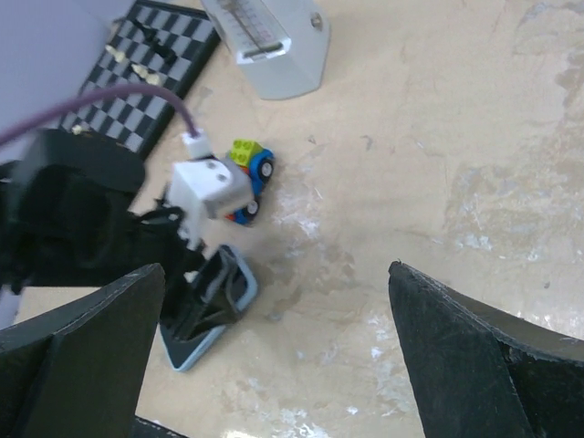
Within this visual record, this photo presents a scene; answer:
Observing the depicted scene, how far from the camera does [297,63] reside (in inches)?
17.84

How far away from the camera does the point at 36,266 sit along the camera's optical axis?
0.256m

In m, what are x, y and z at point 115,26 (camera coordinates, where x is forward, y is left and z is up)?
(0.898, 0.408, 0.446)

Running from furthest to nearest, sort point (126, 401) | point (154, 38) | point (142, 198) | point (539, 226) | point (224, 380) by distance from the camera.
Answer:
point (154, 38) → point (142, 198) → point (224, 380) → point (539, 226) → point (126, 401)

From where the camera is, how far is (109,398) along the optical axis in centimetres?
10.1

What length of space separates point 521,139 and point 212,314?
0.317 m

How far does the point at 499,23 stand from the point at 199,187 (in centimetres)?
33.3

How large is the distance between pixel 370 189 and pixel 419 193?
0.050 meters

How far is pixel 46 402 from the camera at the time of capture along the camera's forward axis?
0.247ft

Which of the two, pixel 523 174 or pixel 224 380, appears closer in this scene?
pixel 523 174

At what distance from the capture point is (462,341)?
3.67 inches

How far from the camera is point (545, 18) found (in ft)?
1.217

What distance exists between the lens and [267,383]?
0.392 m

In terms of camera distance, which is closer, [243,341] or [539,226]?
[539,226]

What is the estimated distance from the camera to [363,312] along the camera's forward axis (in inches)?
14.46

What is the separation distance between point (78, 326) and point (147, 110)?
60.8 cm

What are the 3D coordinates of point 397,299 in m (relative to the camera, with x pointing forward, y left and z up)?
(0.140, -0.037, -0.028)
